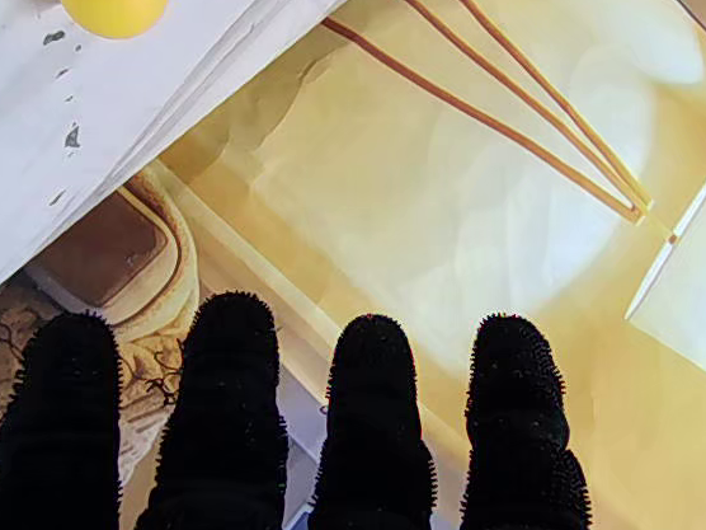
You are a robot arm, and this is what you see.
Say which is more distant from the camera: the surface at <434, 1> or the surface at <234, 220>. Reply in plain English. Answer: The surface at <434, 1> is the more distant one.
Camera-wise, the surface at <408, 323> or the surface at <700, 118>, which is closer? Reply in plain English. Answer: The nearer one is the surface at <408, 323>.
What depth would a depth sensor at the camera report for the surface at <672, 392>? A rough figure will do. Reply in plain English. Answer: Approximately 660 mm.
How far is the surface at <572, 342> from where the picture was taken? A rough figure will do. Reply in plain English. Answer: Somewhere near 646 mm.
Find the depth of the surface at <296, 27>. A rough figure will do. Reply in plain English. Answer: Looks like 560 mm.
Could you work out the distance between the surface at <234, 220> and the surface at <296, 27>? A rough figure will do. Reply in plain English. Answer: ~167 mm
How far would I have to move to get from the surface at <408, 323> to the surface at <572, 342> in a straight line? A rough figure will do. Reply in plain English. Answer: About 162 mm apart.
